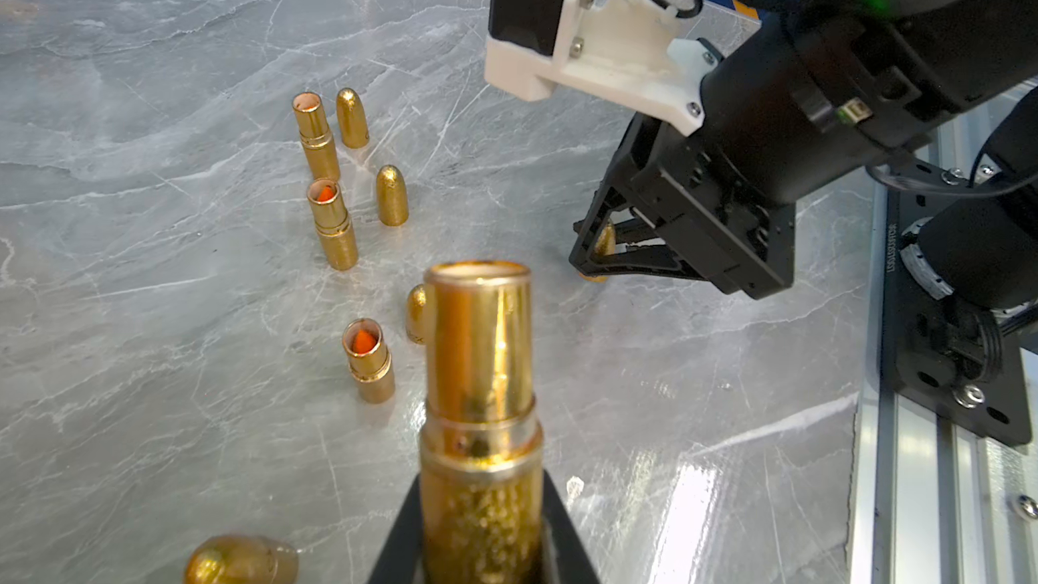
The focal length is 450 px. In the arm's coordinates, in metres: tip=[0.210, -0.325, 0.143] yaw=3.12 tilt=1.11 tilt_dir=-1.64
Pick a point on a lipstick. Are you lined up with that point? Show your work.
Lipstick: at (478, 400)
Where the gripper would land, going straight down: (484, 490)
Offset right in the image ≈ -0.005 m
Offset up in the image ≈ 0.003 m
Image right, in the arm's axes = (cos(yaw), sin(yaw)) = (cos(3.12), sin(3.12)) = (-1.000, 0.022)
Image up, in the arm's axes = (-sin(yaw), cos(yaw)) = (-0.022, -1.000)
Move = offset right · image right + offset up · image up = -0.005 · (-1.000, 0.022) + 0.003 · (-0.022, -1.000) = (0.005, -0.003) m
Goal = tip + move = (0.210, -0.325) + (0.005, -0.003) = (0.215, -0.328) m
Distance to move = √(0.005² + (-0.003)²) = 0.006 m
Lined up (within 0.02 m)? 0.006 < 0.02, so yes
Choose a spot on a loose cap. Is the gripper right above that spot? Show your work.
Loose cap: at (392, 195)
Where the gripper would land, going straight down: (484, 490)
Offset right in the image ≈ -0.046 m
Offset up in the image ≈ 0.163 m
Image right, in the arm's axes = (cos(yaw), sin(yaw)) = (cos(3.12), sin(3.12)) = (-1.000, 0.022)
Image up, in the arm's axes = (-sin(yaw), cos(yaw)) = (-0.022, -1.000)
Move = offset right · image right + offset up · image up = -0.046 · (-1.000, 0.022) + 0.163 · (-0.022, -1.000) = (0.042, -0.164) m
Goal = tip + move = (0.210, -0.325) + (0.042, -0.164) = (0.252, -0.489) m
Distance to move = √(0.042² + (-0.164)²) = 0.169 m
Lined up (within 0.02 m)? 0.169 ≥ 0.02, so no
